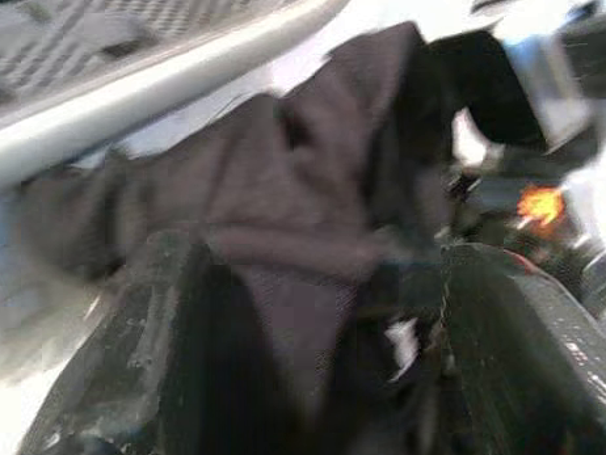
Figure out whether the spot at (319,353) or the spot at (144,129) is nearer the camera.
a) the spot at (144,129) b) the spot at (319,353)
b)

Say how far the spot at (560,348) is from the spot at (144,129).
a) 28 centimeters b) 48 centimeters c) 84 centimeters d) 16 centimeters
d)

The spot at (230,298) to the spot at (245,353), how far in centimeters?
1 centimeter.

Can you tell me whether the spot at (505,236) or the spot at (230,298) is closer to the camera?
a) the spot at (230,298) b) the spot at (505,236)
a)

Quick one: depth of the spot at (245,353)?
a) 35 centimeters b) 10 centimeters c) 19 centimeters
b)

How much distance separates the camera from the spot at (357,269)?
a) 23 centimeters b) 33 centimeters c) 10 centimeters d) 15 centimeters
c)

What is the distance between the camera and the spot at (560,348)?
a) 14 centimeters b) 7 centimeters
b)

